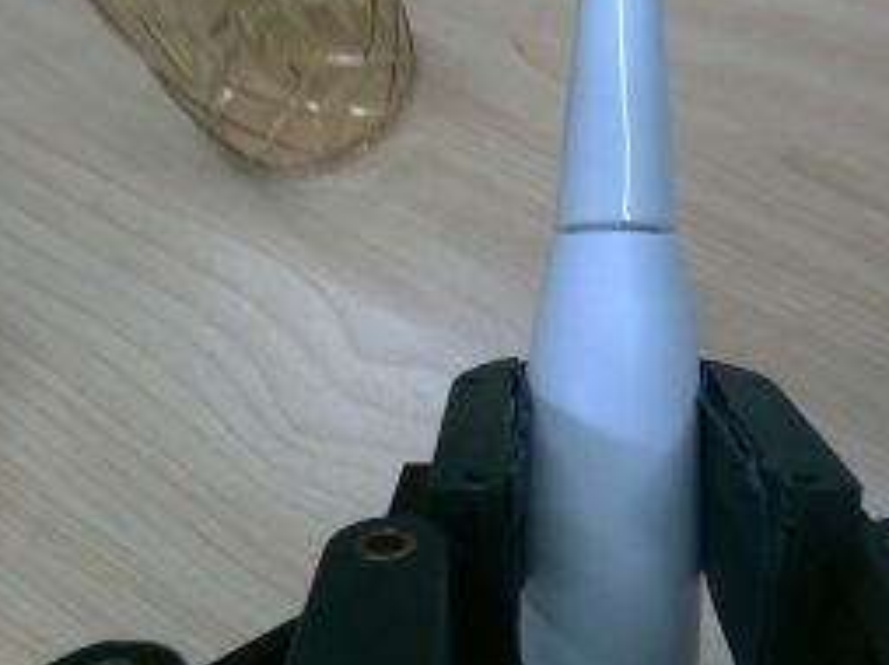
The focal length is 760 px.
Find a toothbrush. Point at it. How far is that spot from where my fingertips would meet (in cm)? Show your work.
Where the fingertips would meet: at (601, 418), depth ≈ 11.2 cm
Toothbrush: at (610, 603), depth ≈ 9.1 cm
Forward = object depth - fingertip depth = 9.1 - 11.2 = -2.1 cm
Right of the fingertips ≈ -0.1 cm
Down from the fingertips ≈ 2.1 cm
Straight-line distance = sqrt(forward^2 + right^2 + down^2) = sqrt((-2.1)^2 + (-0.1)^2 + 2.1^2) = 3.0 cm
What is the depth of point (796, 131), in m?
0.211
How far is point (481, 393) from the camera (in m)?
0.094
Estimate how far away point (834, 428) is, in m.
0.180
